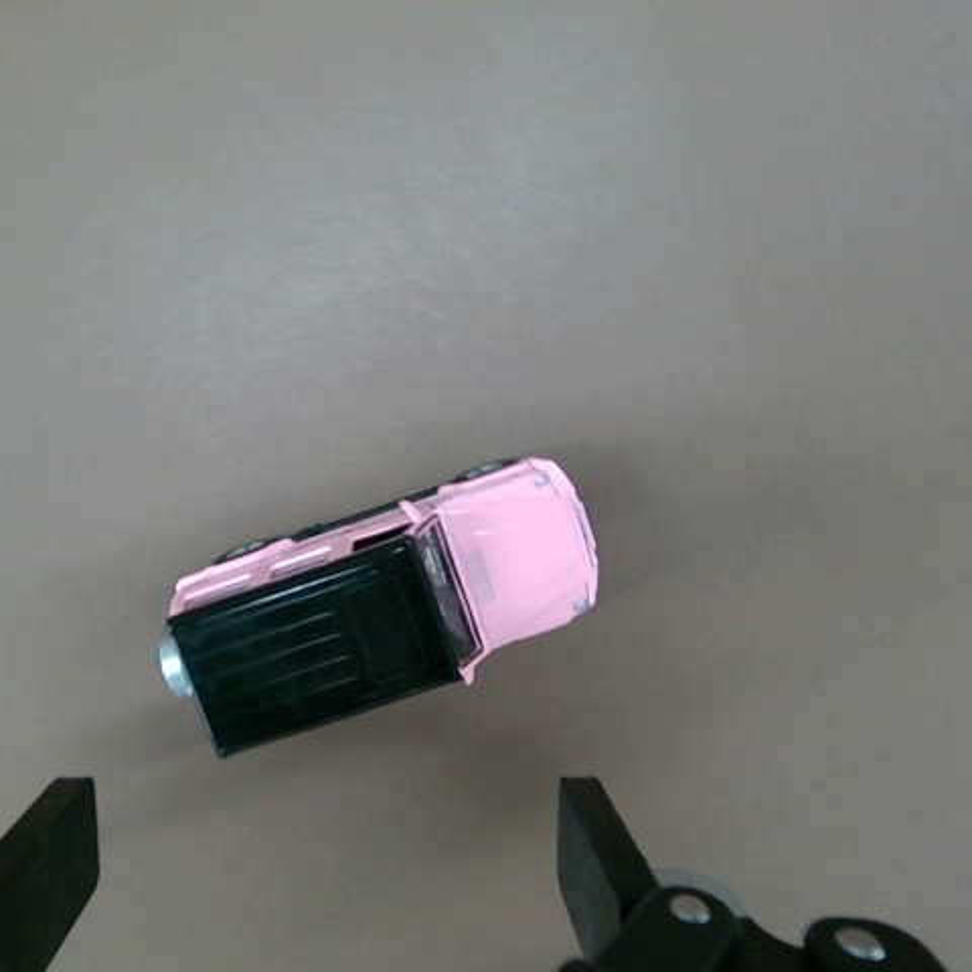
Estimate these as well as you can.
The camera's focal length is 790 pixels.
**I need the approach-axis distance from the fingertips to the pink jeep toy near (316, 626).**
The pink jeep toy near (316, 626) is 5.0 cm ahead.

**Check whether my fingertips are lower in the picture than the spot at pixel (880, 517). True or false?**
True.

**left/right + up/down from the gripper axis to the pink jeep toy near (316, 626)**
The sideways and vertical offset from the gripper's axis to the pink jeep toy near (316, 626) is 0.6 cm to the left and 2.2 cm up.

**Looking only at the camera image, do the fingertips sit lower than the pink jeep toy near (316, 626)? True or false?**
True.

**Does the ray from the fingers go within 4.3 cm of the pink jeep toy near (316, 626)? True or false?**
true

